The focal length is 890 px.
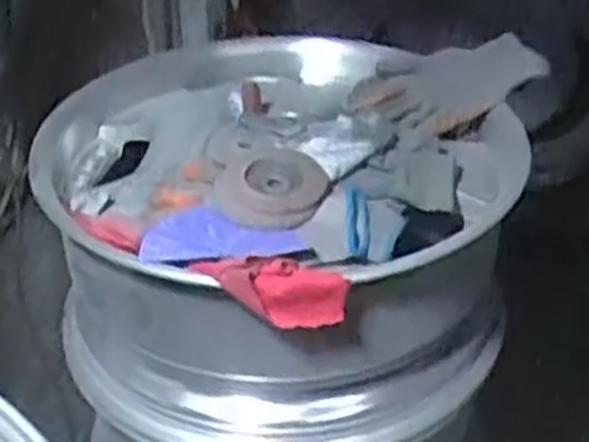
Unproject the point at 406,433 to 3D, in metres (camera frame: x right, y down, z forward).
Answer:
(0.110, 0.210, 0.877)

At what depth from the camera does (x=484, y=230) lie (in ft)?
2.573

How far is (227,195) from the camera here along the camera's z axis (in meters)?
0.810

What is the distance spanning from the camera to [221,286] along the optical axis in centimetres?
71.6

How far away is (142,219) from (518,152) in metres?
0.385

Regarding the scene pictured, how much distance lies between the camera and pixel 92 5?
3.616ft

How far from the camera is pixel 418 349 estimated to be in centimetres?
83.8

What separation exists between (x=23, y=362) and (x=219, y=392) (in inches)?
16.54

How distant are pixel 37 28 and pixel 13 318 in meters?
0.360

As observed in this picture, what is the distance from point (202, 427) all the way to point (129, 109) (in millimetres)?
362

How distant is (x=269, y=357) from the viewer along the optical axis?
2.708ft

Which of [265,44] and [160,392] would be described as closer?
[160,392]

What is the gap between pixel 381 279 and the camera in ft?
2.442

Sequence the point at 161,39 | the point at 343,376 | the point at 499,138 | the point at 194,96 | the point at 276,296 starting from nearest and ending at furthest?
the point at 276,296 < the point at 343,376 < the point at 499,138 < the point at 194,96 < the point at 161,39

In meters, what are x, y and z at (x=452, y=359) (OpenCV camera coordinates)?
(0.154, 0.135, 0.866)

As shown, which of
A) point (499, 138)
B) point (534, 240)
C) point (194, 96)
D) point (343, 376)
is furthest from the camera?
point (534, 240)

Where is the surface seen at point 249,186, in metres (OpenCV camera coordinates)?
(-0.041, -0.032, 0.816)

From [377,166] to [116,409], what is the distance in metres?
0.352

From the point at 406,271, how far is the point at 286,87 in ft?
1.278

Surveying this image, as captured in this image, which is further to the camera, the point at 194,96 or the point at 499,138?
the point at 194,96

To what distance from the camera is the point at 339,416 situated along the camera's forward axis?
838 mm

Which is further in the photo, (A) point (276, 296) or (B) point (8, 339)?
(B) point (8, 339)

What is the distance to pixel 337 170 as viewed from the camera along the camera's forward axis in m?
0.849
